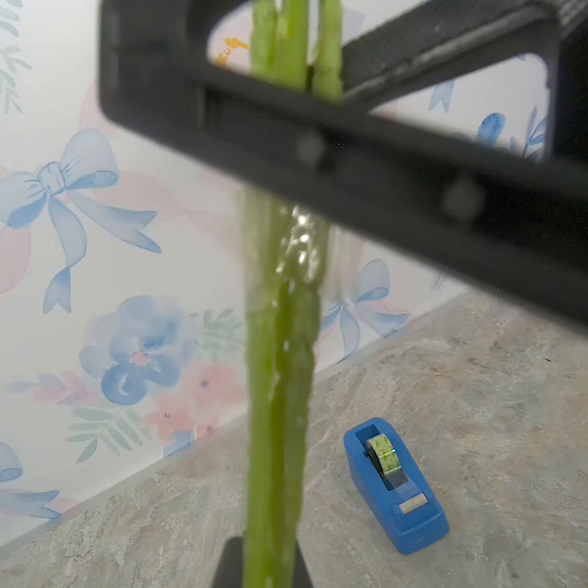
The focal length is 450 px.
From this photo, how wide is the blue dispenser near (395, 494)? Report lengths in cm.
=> Looks like 6.0 cm.
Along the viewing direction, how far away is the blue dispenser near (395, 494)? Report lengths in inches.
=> Maybe 16.7 in.
